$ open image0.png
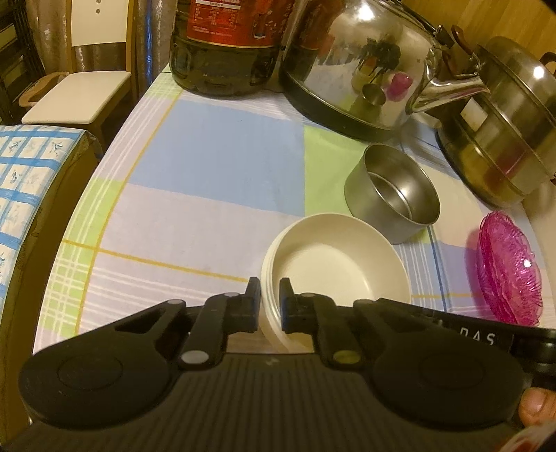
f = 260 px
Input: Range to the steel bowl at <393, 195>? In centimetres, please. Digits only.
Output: 30.9
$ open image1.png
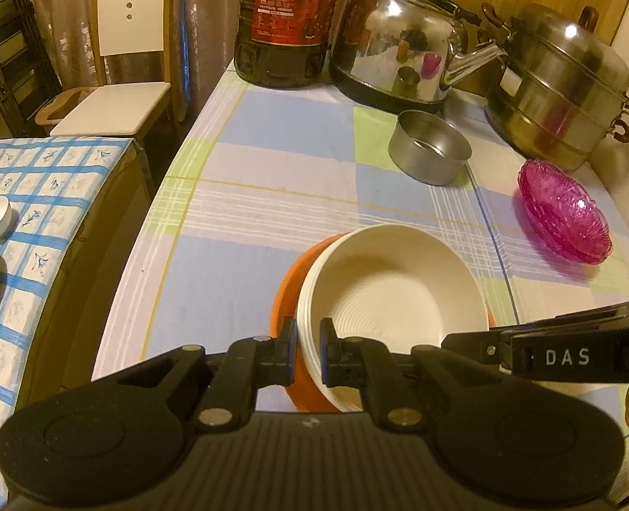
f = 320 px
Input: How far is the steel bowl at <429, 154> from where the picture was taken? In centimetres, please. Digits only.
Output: 36.5
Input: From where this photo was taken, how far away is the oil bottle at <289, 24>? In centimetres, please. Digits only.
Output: 38.1
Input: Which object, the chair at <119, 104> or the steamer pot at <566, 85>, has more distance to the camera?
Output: chair
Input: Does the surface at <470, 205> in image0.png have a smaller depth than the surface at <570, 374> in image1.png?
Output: Nope
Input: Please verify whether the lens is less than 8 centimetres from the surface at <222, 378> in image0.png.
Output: Yep
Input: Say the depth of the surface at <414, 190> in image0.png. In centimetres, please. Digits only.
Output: 29.8
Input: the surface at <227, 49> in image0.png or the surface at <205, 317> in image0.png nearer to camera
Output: surface at <205, 317> in image0.png
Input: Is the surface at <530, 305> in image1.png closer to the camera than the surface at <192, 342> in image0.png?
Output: Nope
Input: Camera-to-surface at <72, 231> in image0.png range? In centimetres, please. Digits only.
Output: 17.9
